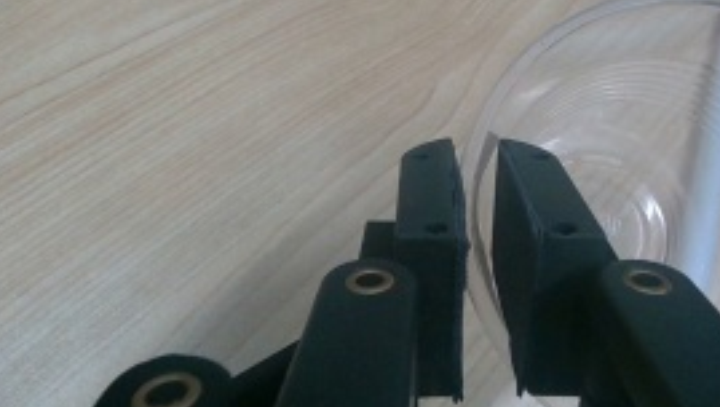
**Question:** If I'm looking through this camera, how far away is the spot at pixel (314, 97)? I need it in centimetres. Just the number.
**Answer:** 20.0

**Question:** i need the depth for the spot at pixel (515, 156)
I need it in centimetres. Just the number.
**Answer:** 10.7

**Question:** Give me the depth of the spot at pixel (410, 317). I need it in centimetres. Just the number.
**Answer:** 6.8

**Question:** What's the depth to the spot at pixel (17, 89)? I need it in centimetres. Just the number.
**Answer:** 19.4

